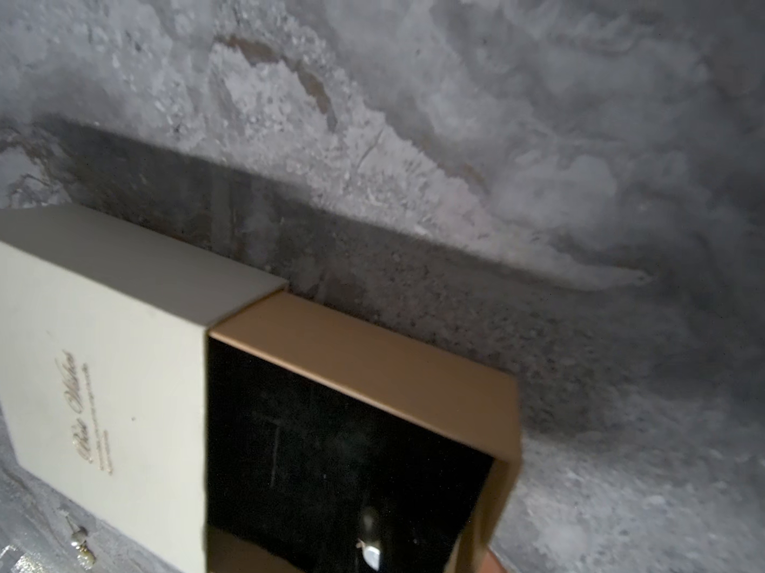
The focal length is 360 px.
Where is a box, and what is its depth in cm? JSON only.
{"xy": [173, 375], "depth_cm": 9.0}
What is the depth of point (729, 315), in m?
0.076
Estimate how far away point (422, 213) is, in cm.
9.1
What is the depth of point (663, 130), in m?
0.070
